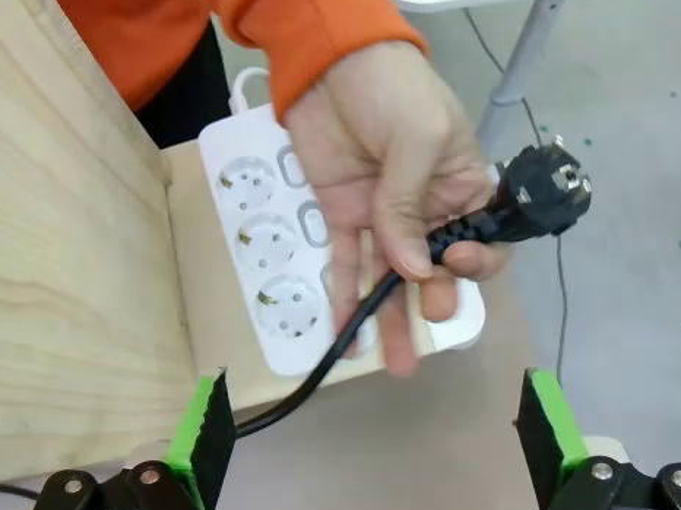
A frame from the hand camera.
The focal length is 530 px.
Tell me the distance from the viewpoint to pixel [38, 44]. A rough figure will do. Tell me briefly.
Maybe 8 inches.
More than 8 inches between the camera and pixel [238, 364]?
yep
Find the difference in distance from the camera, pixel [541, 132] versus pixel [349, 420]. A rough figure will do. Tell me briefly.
Roughly 41 inches farther from the camera.
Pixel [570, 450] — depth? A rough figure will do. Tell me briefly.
It's 4 inches away.
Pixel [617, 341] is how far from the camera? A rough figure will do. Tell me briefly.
Approximately 49 inches.
